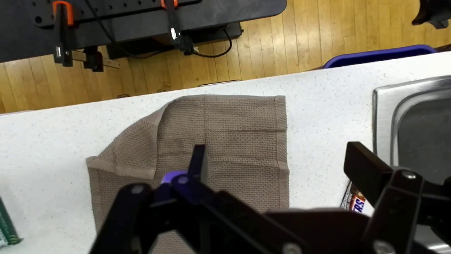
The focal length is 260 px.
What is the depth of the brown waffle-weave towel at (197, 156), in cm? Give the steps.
Real span ≈ 34.5 cm
Opposite edges: (88, 169), (286, 147)
Span in pixels = √((286 - 88)² + (169 - 147)²) = 199 px
Depth = focal length · real span / span in pixels = 260 · 34.5 / 199 = 45.1 cm
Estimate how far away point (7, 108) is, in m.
1.266
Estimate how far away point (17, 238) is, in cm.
45.6
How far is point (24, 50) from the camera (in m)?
0.470
